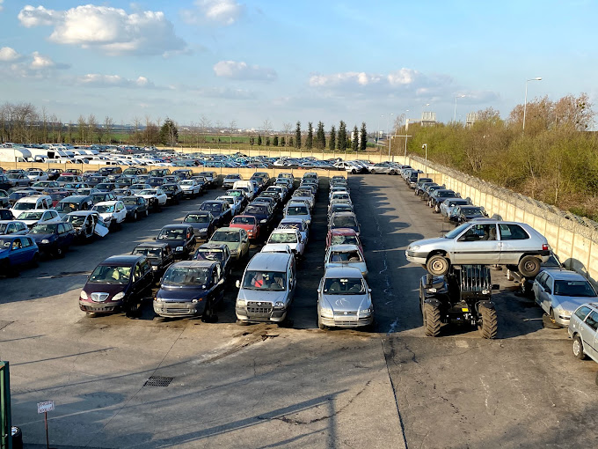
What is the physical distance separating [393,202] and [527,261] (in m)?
29.0

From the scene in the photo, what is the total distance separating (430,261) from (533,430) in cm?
595

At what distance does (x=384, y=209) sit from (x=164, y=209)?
15745 mm

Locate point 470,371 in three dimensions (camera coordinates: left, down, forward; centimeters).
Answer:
(-406, 346, 1320)

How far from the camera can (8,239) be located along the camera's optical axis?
22.1 meters

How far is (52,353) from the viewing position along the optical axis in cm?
1427

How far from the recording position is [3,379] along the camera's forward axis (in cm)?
786

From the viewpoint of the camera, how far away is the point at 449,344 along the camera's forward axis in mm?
15008

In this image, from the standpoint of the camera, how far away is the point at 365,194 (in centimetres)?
4903

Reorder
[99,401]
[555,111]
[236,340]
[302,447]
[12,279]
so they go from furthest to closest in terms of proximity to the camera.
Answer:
[555,111] > [12,279] > [236,340] > [99,401] > [302,447]

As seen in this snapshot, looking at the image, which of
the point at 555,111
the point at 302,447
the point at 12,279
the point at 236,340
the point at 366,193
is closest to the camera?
the point at 302,447

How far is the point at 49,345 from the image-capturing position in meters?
14.8

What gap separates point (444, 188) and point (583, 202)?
10529 millimetres

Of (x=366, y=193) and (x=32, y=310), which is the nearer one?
(x=32, y=310)

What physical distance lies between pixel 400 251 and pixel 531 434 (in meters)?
17.0

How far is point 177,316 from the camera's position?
16.2 meters

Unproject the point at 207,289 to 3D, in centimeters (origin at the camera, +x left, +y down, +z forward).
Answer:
(274, 195, 1681)

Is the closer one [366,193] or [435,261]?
[435,261]

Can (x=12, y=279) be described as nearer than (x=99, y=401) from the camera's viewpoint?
No

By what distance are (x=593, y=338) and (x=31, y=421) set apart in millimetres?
12203

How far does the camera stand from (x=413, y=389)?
12.2 m

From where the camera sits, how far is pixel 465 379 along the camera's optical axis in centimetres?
1270

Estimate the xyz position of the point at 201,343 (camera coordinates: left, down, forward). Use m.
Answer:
(2.63, 3.22, 15.09)
